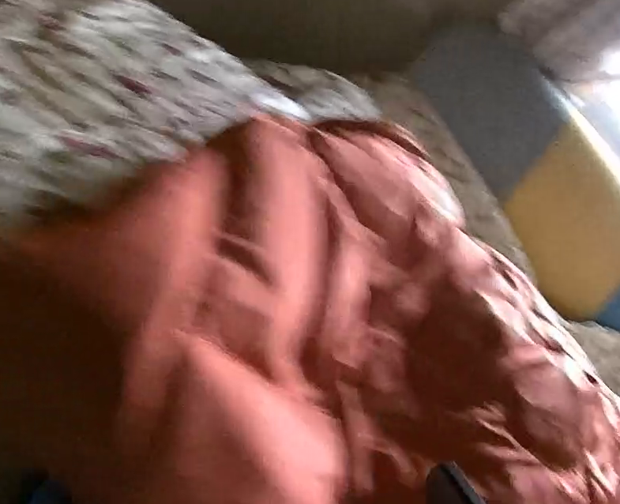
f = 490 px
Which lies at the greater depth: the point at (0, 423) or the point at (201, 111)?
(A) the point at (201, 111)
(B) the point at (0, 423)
A
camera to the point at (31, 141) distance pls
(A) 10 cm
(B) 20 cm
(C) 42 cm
B
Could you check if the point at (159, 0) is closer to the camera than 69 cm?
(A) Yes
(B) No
B
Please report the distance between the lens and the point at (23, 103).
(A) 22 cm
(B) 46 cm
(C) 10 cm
A
